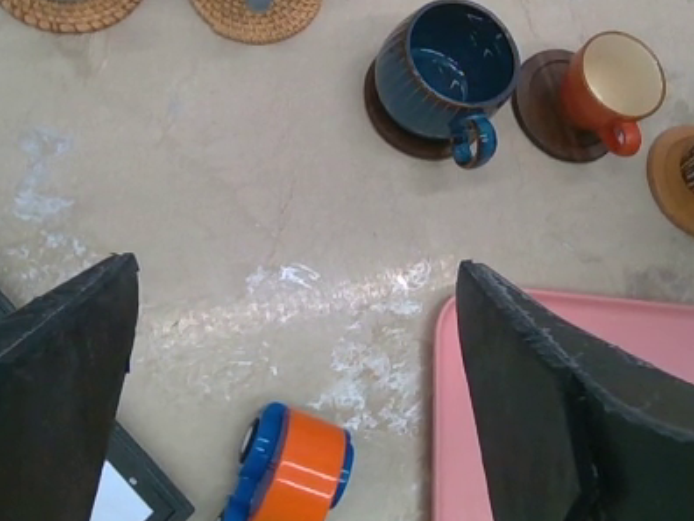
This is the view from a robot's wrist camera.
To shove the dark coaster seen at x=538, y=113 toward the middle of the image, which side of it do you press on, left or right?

Right

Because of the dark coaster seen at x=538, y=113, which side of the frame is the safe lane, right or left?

Left

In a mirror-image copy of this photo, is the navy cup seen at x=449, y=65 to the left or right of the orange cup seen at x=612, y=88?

Right

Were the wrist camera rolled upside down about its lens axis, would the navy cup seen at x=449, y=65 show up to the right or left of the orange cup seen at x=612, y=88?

Right

